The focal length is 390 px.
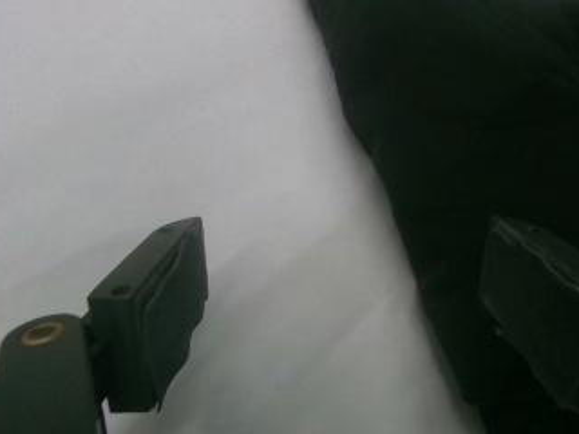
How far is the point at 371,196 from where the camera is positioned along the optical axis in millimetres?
143

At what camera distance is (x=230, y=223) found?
5.17 inches

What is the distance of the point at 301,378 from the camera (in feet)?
0.373

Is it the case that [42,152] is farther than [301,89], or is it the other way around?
[301,89]

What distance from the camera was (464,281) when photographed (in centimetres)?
11.6

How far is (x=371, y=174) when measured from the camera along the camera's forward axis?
5.85 inches

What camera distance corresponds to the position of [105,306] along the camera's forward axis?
0.064 meters

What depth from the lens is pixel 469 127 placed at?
5.68 inches

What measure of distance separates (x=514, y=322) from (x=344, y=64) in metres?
0.122

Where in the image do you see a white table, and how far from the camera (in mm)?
(104, 136), 137 mm

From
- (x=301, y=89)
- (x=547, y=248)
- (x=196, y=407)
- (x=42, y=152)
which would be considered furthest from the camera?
(x=301, y=89)

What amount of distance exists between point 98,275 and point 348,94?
4.51 inches

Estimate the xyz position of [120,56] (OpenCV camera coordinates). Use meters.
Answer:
(-0.066, -0.062, 0.155)

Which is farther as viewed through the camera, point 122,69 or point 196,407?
point 122,69

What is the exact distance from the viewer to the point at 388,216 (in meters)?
0.138

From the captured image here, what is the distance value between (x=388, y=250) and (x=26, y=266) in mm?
110

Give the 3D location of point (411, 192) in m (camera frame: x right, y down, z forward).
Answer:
(0.043, -0.009, 0.136)

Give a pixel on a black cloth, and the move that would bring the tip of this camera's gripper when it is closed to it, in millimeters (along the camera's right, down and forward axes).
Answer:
[507, 109], offset (69, -48, 32)

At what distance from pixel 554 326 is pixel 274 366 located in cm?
7.3
